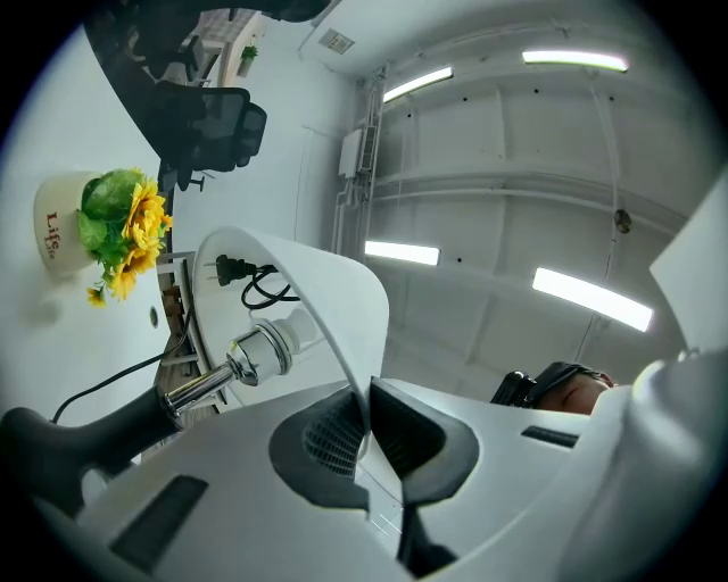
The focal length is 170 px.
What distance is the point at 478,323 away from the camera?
2.284m

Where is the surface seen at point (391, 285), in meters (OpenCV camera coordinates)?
(0.517, -0.151, 3.372)

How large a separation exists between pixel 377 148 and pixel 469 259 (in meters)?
2.430

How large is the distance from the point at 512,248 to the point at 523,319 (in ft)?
3.172

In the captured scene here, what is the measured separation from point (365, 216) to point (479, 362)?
10.251 feet

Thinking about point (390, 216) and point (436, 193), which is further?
point (390, 216)

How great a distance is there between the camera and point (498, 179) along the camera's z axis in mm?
1662

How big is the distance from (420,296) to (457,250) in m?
1.008

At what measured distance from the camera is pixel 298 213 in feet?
9.541

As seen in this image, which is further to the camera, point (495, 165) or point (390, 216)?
point (390, 216)

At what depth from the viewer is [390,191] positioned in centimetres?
290.1

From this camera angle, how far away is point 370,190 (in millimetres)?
2734

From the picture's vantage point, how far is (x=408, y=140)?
243.7 cm

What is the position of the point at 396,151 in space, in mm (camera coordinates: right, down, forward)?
(573, -2663, 2658)

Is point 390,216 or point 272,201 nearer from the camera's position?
point 272,201

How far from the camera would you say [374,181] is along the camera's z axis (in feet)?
9.579

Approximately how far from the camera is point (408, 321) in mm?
3200

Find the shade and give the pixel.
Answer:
[329, 296]
